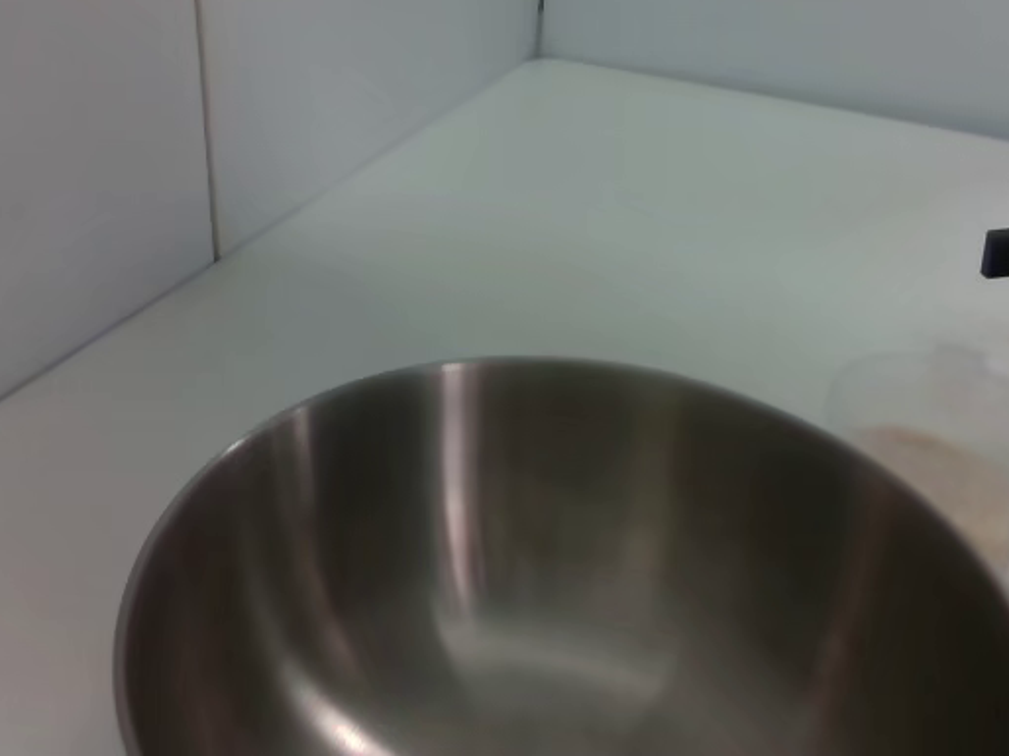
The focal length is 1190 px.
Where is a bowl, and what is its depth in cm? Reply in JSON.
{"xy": [584, 582], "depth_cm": 39.7}
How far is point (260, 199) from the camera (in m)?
0.64
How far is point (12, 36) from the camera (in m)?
0.46
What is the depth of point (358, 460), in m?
0.38
